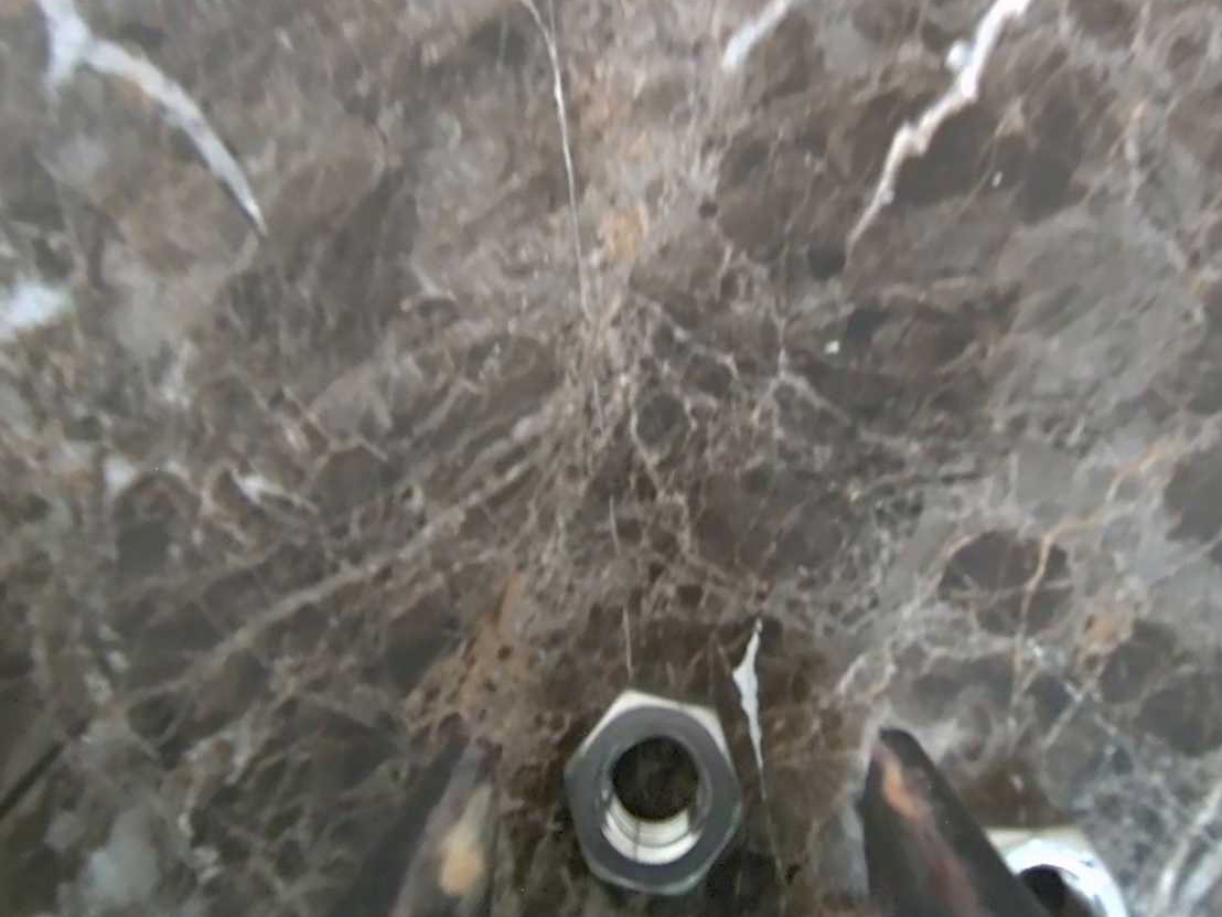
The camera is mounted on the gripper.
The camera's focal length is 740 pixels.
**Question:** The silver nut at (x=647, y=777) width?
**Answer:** 2.6 cm

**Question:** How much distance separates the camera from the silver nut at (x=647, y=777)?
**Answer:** 10.7 cm

